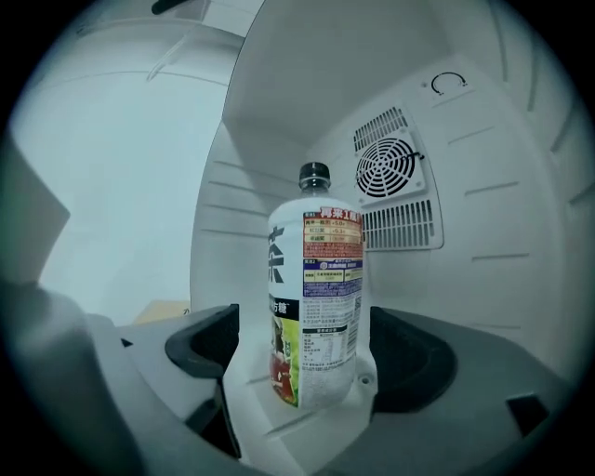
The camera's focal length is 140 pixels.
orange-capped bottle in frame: no
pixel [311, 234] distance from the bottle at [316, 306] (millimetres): 47
